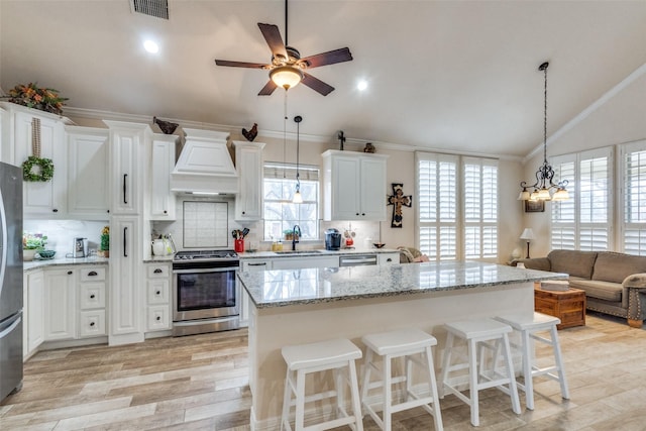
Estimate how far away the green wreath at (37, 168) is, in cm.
335.0
